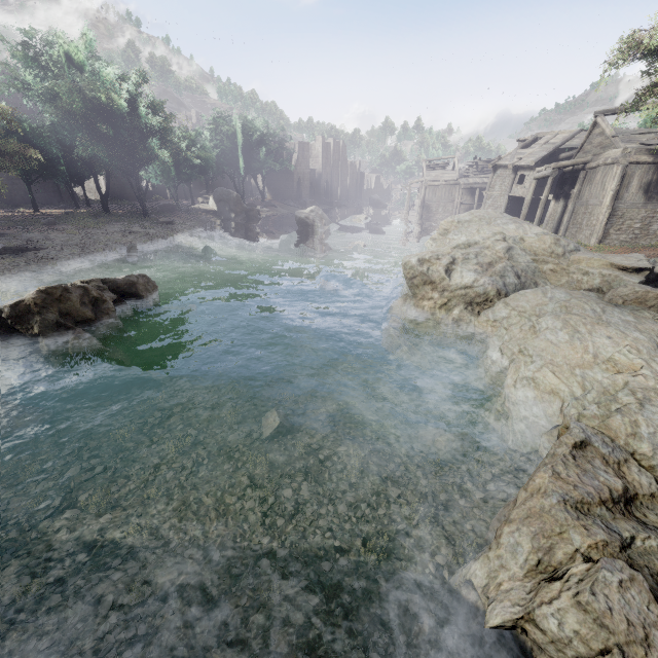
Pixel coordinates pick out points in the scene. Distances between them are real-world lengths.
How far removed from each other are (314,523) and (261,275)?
56.8 ft

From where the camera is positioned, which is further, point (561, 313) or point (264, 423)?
point (561, 313)

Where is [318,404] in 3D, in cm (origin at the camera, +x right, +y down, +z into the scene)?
(-28, 198, 861)

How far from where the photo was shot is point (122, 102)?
2400 centimetres

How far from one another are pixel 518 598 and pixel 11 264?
70.2 feet

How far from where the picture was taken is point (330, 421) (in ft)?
26.2

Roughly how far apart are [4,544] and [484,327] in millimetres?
12319

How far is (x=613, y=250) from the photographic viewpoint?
63.5 feet

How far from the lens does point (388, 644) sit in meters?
3.95

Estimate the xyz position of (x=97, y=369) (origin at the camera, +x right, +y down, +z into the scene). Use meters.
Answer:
(-7.21, 1.26, 10.23)

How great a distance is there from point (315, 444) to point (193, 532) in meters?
2.77

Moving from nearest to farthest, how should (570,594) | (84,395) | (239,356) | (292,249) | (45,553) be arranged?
(570,594) < (45,553) < (84,395) < (239,356) < (292,249)

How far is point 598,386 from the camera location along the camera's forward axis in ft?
20.7

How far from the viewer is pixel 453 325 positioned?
1162 centimetres

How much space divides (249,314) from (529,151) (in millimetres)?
34302

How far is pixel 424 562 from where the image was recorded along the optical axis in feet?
15.9

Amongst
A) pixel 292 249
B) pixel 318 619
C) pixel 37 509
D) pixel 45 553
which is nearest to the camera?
pixel 318 619

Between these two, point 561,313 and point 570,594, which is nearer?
point 570,594

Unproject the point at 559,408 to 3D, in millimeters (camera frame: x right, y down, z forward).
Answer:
(5026, 1735, 7164)

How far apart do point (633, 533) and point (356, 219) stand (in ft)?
145

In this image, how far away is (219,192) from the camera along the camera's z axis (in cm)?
3747

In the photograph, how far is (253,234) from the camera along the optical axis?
112 feet
